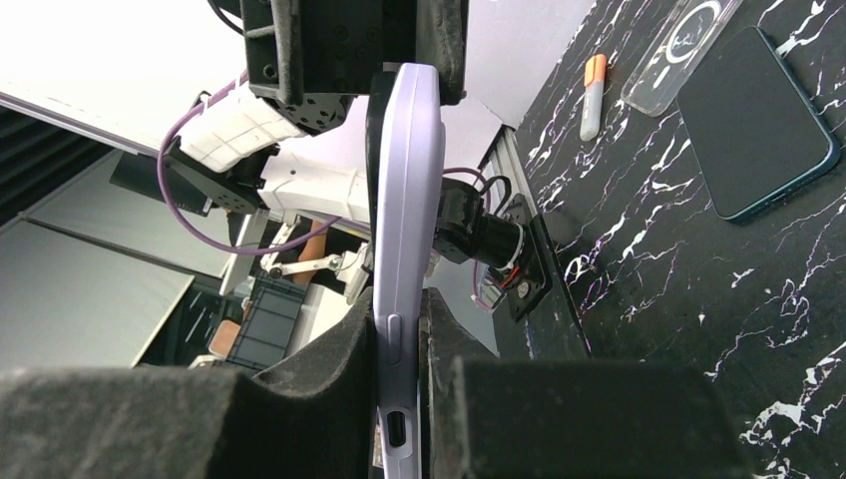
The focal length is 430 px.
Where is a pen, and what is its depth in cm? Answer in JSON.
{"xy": [593, 84], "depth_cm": 50.6}
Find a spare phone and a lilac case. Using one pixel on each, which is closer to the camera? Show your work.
Spare phone: pixel (758, 120), depth: about 28.2 cm
Lilac case: pixel (407, 180), depth: about 9.0 cm
Depths: 9.0 < 28.2
Closer to the camera: lilac case
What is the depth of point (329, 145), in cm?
79.4
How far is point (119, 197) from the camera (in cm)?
317.5
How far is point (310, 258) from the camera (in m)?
1.579
